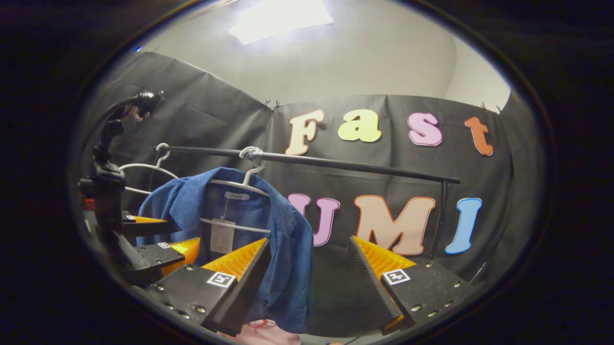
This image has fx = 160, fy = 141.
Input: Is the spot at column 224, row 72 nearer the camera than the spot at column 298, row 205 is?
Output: No
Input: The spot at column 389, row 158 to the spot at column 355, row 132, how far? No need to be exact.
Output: About 255 millimeters
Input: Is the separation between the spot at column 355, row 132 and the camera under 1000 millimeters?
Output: Yes
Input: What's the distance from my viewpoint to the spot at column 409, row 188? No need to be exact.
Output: About 530 millimeters
